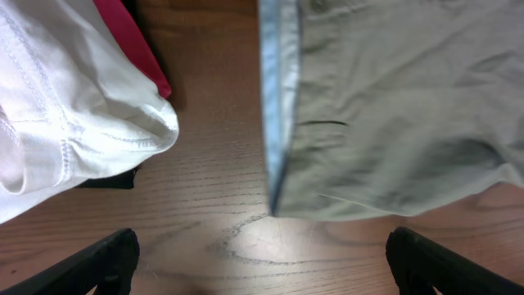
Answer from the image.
**Question:** The grey-green fabric @ <408, 135> would linger in the frame longest under a pan in which direction, left or right?
[a] right
[b] left
**Answer:** a

**Question:** Where would the grey-green fabric @ <408, 135> land, bottom or top, once the image is given a quarter-turn counterclockwise?
[a] top
[b] bottom
**Answer:** a

